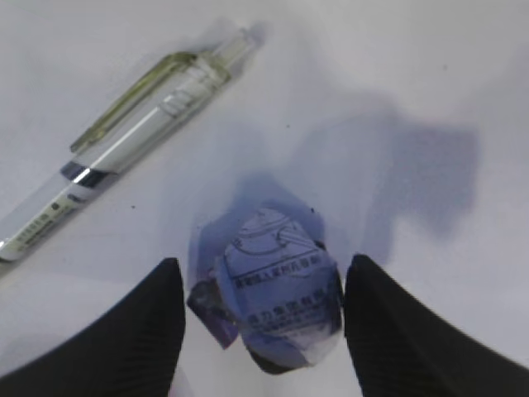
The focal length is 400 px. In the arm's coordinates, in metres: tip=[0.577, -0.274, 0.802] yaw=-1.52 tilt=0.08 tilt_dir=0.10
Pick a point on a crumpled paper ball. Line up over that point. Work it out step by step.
Crumpled paper ball: at (278, 301)
Spot straight below the gripper: (262, 268)
Error right in the image ≈ 0.004 m
Error up in the image ≈ -0.002 m
Image right, in the arm's axes = (cos(yaw), sin(yaw)) = (cos(-1.52), sin(-1.52)) = (0.051, -0.999)
Image up, in the arm's axes = (-sin(yaw), cos(yaw)) = (0.999, 0.051)
Move = error right × image right + error up × image up = 0.004 × (0.051, -0.999) + (-0.002) × (0.999, 0.051) = (-0.002, -0.004) m
Target = tip + move = (0.577, -0.274) + (-0.002, -0.004) = (0.575, -0.278) m
Length of the move = √((-0.002)² + (-0.004)²) = 0.004 m
Lined up to begin with (within 0.02 m)? 0.004 < 0.02, so yes
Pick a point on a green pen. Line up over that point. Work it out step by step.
Green pen: at (125, 145)
Spot straight below the gripper: (262, 268)
Error right in the image ≈ -0.037 m
Error up in the image ≈ 0.037 m
Image right, in the arm's axes = (cos(yaw), sin(yaw)) = (cos(-1.52), sin(-1.52)) = (0.051, -0.999)
Image up, in the arm's axes = (-sin(yaw), cos(yaw)) = (0.999, 0.051)
Move = error right × image right + error up × image up = -0.037 × (0.051, -0.999) + 0.037 × (0.999, 0.051) = (0.035, 0.039) m
Target = tip + move = (0.577, -0.274) + (0.035, 0.039) = (0.612, -0.235) m
Length of the move = √(0.035² + 0.039²) = 0.052 m
Lined up to begin with (within 0.02 m)? 0.052 ≥ 0.02, so no
